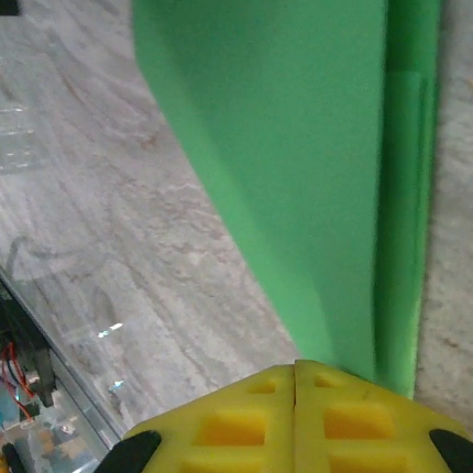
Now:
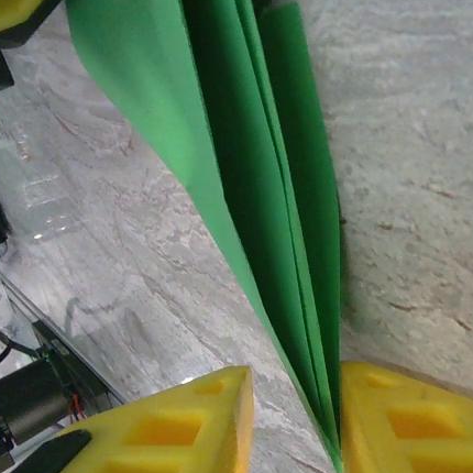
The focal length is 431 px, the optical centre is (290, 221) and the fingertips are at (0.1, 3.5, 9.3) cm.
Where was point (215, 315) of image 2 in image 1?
[209, 336]
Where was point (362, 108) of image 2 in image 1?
[465, 229]
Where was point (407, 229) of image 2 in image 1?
out of view
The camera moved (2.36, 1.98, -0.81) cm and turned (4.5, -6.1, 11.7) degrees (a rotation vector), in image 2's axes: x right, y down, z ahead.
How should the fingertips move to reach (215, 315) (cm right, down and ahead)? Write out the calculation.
In image 1: (209, 336)
Lens distortion: small
With the camera's turn undone = (209, 336) rotated by (-4.5, 6.1, -11.7) degrees = (283, 381)
Shift in x = 283 - 215 = 68 px
Pixels from centre = 283 - 290 = -7 px
Depth = (focal length × move right - pixels from centre × move ahead) / shift = (431 × 2.36 - (-7) × (-0.81)) / 68 = (1017.16 - 5.67) / 68 = 1011.49 / 68 = 14.9 cm
Right of the camera = (x - centre x) × depth / focal length = (215 - 290) × 14.9 / 431 = -2.6 cm
Down from the camera = (y - centre y) × depth / focal length = (315 - 221) × 14.9 / 431 = 3.2 cm
Offset = (right, down, depth) - fingertips = (-2.6, 3.2, 14.9) - (0.1, 3.5, 9.3) = (-2.7, -0.3, 5.6) cm
Between the fingers? no
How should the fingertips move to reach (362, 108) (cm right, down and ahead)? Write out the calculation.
In image 1: (465, 229)
Lens distortion: small
With the camera's turn undone = (465, 229) rotated by (-4.5, 6.1, -11.7) degrees = (522, 222)
Shift in x = 522 - 362 = 160 px
Pixels from centre = 522 - 290 = 232 px
Depth = (focal length × move right - pixels from centre × move ahead) / shift = (431 × 2.36 - 232 × (-0.81)) / 160 = (1017.16 - (-187.92)) / 160 = 1205.08 / 160 = 7.5 cm
Right of the camera = (x - centre x) × depth / focal length = (362 - 290) × 7.5 / 431 = 1.3 cm
Down from the camera = (y - centre y) × depth / focal length = (108 - 221) × 7.5 / 431 = -2.0 cm
Offset = (right, down, depth) - fingertips = (1.3, -2.0, 7.5) - (0.1, 3.5, 9.3) = (1.2, -5.5, -1.8) cm
Between the fingers? no
